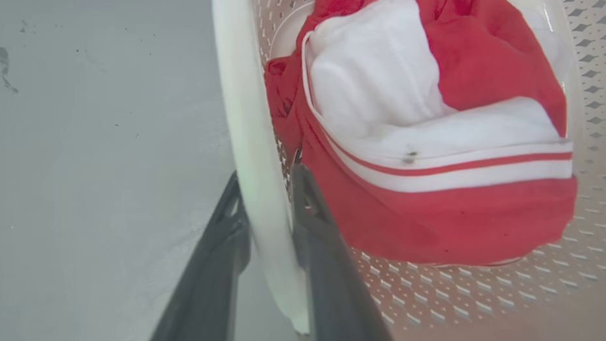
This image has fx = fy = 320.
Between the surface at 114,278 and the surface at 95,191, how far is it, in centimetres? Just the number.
7.1
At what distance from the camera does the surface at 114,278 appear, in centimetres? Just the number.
24.6
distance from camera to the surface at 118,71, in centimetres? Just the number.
24.9
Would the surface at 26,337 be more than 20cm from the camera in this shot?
Yes
